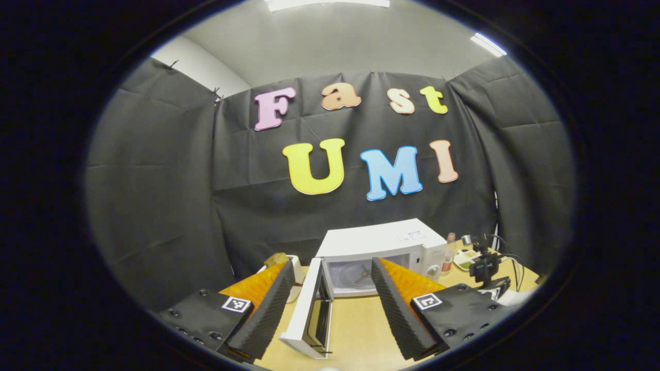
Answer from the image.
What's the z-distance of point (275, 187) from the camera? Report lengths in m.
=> 0.868 meters
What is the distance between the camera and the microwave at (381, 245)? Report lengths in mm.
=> 508 millimeters
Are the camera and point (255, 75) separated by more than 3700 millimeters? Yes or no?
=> no
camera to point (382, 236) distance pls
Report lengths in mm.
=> 586 millimeters
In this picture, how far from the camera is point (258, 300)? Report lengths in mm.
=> 72 millimeters
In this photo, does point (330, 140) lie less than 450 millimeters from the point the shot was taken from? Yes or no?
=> no
